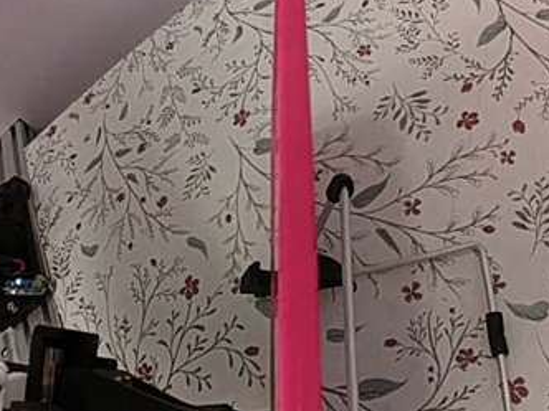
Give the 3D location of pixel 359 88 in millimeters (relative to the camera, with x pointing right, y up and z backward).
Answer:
(71, 98, -459)

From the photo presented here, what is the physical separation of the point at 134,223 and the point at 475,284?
309 mm

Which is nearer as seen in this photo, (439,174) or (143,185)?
(439,174)

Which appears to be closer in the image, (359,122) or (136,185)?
(359,122)

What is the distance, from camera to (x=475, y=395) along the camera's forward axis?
305mm

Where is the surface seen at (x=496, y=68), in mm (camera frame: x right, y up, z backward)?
(172, 105, -403)

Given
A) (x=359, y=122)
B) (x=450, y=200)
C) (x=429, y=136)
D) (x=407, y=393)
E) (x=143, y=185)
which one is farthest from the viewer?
(x=143, y=185)

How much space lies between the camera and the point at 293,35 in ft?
0.39

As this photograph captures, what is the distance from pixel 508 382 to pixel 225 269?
8.93 inches

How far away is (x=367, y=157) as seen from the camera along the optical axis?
423mm

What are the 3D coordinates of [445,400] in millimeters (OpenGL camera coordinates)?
(100, -117, -311)

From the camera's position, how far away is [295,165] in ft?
0.33

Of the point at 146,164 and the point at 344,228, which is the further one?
the point at 146,164

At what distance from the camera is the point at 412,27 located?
46.5cm

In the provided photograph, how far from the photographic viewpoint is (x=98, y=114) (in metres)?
0.63

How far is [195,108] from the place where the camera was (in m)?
0.55

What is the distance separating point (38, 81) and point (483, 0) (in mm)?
562

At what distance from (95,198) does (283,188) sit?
1.612 ft

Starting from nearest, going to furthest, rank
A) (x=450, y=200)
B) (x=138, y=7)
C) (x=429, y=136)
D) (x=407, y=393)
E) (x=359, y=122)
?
(x=407, y=393)
(x=450, y=200)
(x=429, y=136)
(x=359, y=122)
(x=138, y=7)

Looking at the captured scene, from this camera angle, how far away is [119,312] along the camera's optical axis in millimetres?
465

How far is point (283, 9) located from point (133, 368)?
373mm

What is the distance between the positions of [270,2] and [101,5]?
24.3 cm

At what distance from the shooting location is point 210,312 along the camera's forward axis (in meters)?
0.42
